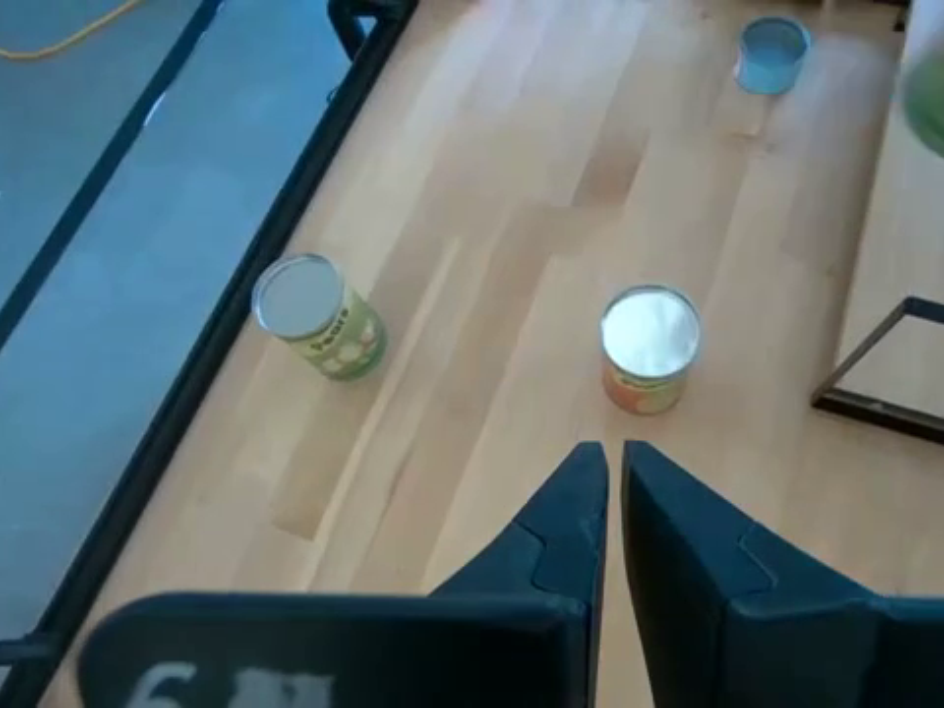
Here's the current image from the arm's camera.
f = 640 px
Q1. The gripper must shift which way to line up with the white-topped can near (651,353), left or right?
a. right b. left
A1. a

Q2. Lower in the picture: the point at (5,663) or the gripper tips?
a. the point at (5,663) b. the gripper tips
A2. a

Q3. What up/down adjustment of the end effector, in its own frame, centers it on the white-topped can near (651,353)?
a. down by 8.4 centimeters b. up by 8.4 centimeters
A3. a

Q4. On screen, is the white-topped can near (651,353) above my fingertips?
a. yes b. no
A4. a

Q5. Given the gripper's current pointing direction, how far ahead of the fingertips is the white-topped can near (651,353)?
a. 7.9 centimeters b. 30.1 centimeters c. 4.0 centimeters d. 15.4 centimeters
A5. b

